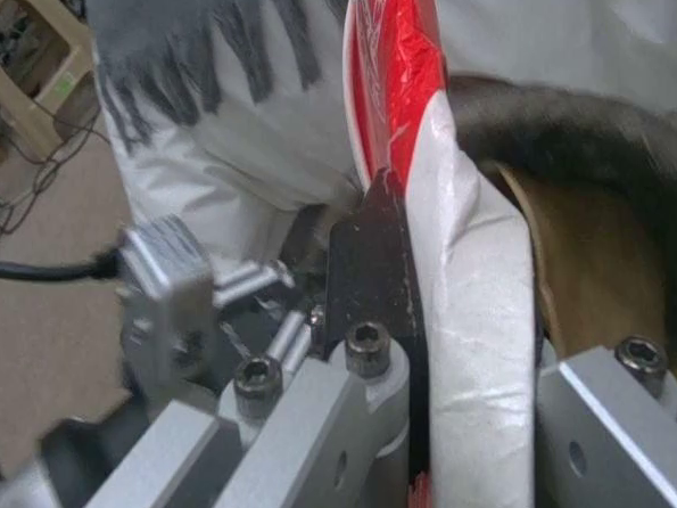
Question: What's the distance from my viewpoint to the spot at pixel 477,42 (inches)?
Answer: Around 16.3 inches.

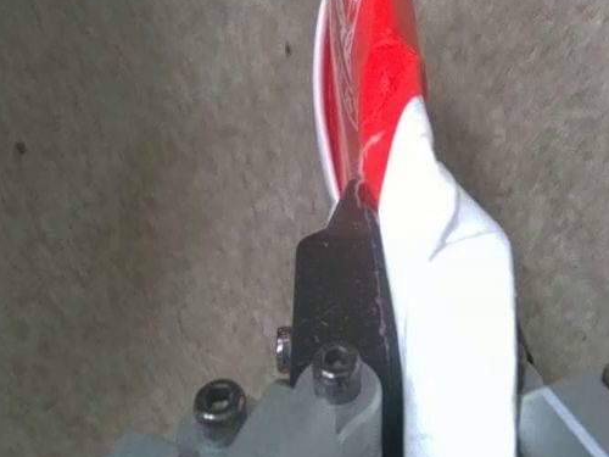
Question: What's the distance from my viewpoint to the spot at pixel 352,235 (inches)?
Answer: Around 4.5 inches.

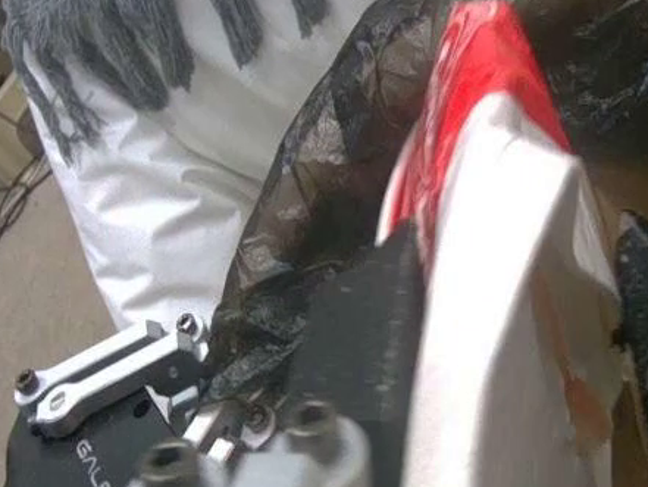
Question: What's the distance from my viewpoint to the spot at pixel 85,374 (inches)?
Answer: Around 10.7 inches.

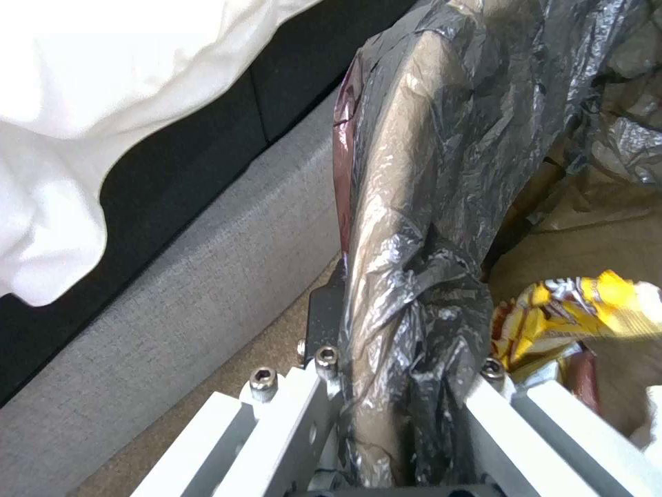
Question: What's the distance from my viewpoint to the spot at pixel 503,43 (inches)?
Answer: Around 4.0 inches.

